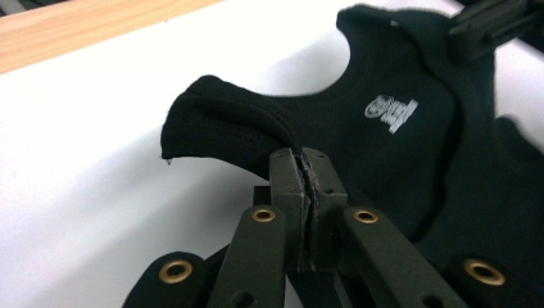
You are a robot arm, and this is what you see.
Query: distance camera the spot at pixel (326, 16)
Roughly is fine. Use a full sentence.
Result: The spot at pixel (326, 16) lies at roughly 357 mm from the camera.
Query: distance camera the glossy white printed label at pixel (390, 112)
Roughly is fine. Use a full sentence.
Result: The glossy white printed label at pixel (390, 112) lies at roughly 164 mm from the camera.
Query: distance camera the spot at pixel (67, 58)
Roughly is fine. Use a full sentence.
Result: The spot at pixel (67, 58) lies at roughly 225 mm from the camera.
Query: distance camera the spot at pixel (511, 173)
Roughly is fine. Use a full sentence.
Result: The spot at pixel (511, 173) lies at roughly 249 mm from the camera.
Query: distance camera the spot at pixel (63, 290)
Roughly is fine. Use a full sentence.
Result: The spot at pixel (63, 290) lies at roughly 144 mm from the camera.
Query: distance camera the spot at pixel (154, 123)
Roughly is fine. Use a full sentence.
Result: The spot at pixel (154, 123) lies at roughly 211 mm from the camera.
Query: What's the depth of the spot at pixel (108, 230) in this frame? Roughly is fine. Use a full sentence.
Result: The distance from the camera to the spot at pixel (108, 230) is 164 mm.
